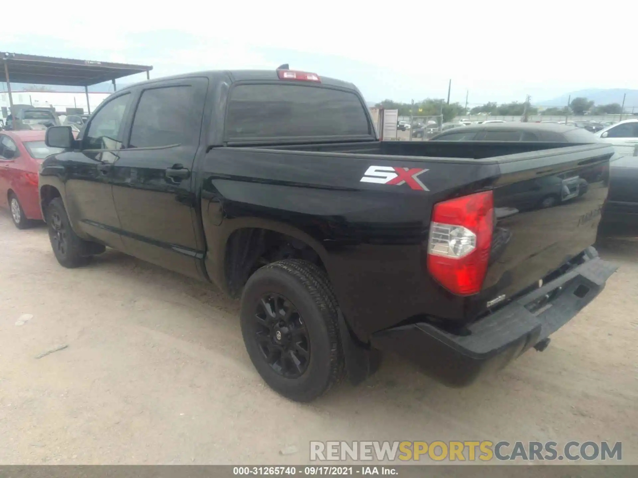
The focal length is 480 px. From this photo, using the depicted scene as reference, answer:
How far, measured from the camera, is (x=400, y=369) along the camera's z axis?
3.30m

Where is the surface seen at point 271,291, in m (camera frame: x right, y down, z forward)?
(-0.28, 0.31, 2.86)

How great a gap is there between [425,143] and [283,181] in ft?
6.06

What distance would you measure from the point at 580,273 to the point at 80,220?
4546mm

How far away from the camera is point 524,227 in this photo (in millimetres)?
2227

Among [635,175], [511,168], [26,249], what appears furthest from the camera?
[26,249]

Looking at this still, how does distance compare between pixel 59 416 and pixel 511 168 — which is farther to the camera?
pixel 59 416

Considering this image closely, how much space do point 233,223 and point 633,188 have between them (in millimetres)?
4610

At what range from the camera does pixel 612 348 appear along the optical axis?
11.5 ft

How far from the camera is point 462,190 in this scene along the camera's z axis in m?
1.97

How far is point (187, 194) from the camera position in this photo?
334cm

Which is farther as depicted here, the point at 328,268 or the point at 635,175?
the point at 635,175

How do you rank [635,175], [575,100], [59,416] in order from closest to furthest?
[59,416] → [635,175] → [575,100]

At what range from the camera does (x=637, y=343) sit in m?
3.58

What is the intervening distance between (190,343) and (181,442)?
118 centimetres

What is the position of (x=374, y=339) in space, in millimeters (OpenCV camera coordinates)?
(280, 511, 2410)

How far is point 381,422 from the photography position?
9.22 feet

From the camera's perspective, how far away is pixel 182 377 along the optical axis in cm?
327

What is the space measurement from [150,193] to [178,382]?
1.46 m

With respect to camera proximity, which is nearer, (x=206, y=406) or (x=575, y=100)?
(x=206, y=406)

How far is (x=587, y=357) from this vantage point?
11.1ft

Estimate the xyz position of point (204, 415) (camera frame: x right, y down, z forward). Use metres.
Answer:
(-0.69, 1.06, 2.87)

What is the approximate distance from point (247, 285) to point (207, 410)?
2.61 feet
